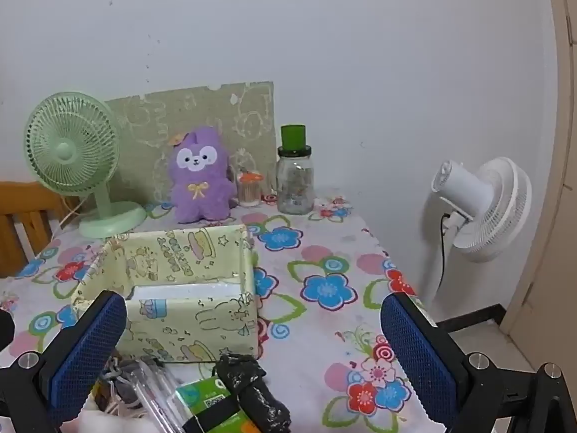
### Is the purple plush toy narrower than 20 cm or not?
yes

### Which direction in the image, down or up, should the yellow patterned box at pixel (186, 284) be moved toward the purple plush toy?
up

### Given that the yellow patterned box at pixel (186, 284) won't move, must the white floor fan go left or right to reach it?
left

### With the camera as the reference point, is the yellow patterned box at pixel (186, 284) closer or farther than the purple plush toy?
closer

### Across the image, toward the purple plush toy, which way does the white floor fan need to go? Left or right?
left

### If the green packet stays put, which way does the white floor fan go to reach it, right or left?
left

